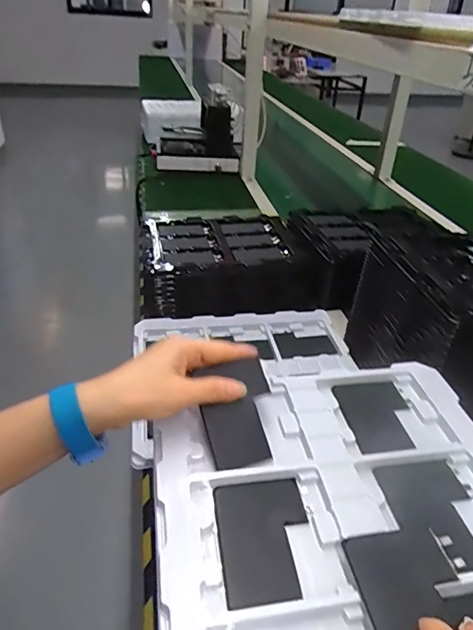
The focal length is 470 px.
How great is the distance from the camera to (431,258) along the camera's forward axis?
590 mm

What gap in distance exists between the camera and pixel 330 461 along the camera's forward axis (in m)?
0.371

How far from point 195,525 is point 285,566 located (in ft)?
0.215

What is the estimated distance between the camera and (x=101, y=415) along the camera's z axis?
1.112 feet

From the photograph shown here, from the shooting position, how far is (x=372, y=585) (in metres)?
0.290

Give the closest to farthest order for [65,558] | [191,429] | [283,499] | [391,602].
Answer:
[391,602] < [283,499] < [191,429] < [65,558]

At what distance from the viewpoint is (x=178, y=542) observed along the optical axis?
310mm

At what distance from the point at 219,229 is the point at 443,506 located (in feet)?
2.121

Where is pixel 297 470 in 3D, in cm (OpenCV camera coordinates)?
(4.8, 12.0, 36.4)

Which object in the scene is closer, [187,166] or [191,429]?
[191,429]

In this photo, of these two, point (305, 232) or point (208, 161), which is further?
point (208, 161)

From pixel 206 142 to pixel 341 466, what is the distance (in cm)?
123.7

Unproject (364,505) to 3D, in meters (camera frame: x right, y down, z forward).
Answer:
(0.093, 0.138, 0.341)

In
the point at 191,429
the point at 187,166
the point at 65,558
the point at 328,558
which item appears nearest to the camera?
the point at 328,558

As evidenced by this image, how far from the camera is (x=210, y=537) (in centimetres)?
31.9

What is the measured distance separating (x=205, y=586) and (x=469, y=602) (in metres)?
0.162

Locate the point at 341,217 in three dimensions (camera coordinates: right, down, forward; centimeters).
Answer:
(20.7, -19.2, 92.6)

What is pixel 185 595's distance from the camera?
28.2 cm

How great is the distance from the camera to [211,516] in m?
0.333

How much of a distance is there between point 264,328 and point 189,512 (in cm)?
44.8

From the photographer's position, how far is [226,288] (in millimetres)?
770

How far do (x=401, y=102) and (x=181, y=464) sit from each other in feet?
4.611

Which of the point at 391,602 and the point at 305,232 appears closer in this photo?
the point at 391,602
